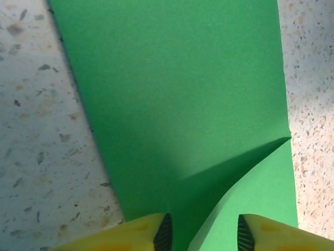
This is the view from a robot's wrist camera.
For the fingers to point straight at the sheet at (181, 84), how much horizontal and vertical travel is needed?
0.9 cm left and 4.3 cm up.
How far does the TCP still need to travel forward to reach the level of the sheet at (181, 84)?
About 3.2 cm.
